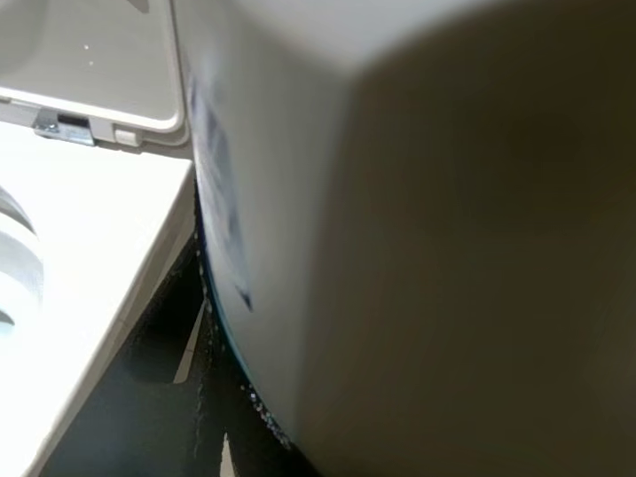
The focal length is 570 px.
Check the photo: how much farther is the surface at column 10, row 208 than the surface at column 160, row 12?
Answer:
approx. 4.7 in
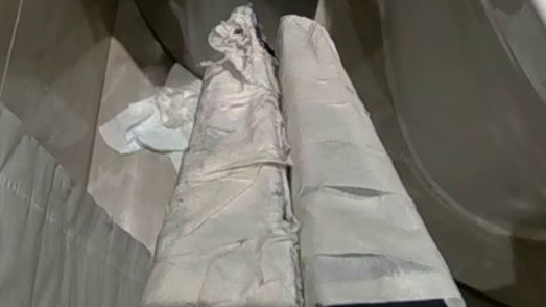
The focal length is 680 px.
Check the photo: how much farther is the surface at column 495, row 164 than the surface at column 45, row 292?
Answer:
approx. 15.4 in
